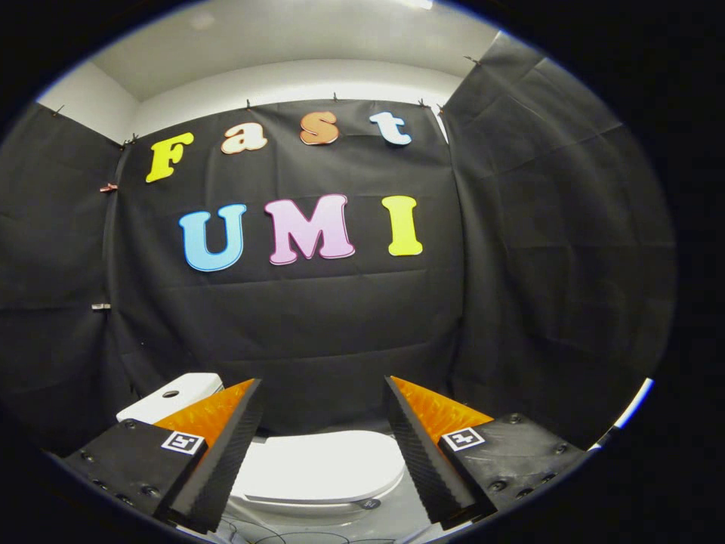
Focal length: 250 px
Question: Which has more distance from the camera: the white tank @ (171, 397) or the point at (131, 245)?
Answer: Farther: the point at (131, 245)

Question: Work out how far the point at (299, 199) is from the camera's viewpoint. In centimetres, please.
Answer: I'd estimate 103.8cm.

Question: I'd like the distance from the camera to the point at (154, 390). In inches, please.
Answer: 29.9in.

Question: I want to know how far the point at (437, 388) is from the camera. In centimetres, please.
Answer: About 111.0cm from the camera.

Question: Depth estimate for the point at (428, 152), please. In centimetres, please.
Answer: I'd say 124.8cm.

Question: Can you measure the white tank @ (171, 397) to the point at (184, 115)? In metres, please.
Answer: That's roughly 1.917m.

